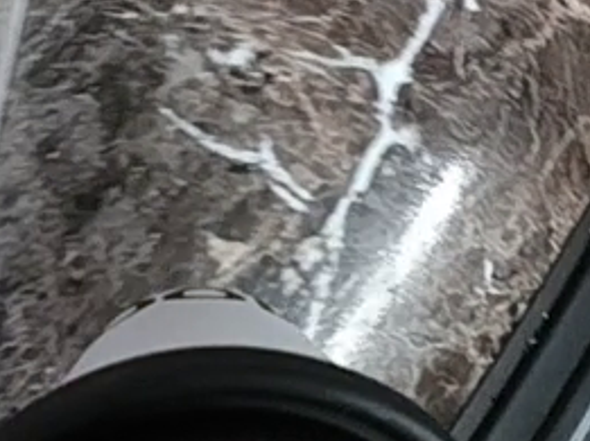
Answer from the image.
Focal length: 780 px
How much farther from the viewer is the spot at pixel (521, 41) than the spot at pixel (105, 240)? -> Taking the spot at pixel (105, 240) as the reference, the spot at pixel (521, 41) is farther away by 5.9 centimeters.
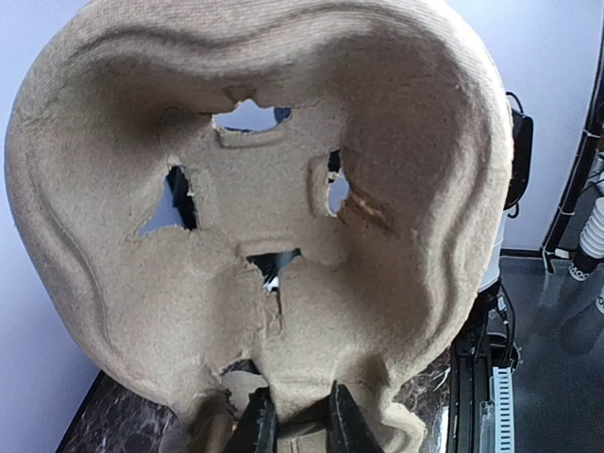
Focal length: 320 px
How much farther from the viewer is the spot at pixel (418, 393) than the spot at pixel (83, 265)? -> Taking the spot at pixel (83, 265) as the reference, the spot at pixel (418, 393) is farther away by 43.6 centimeters.
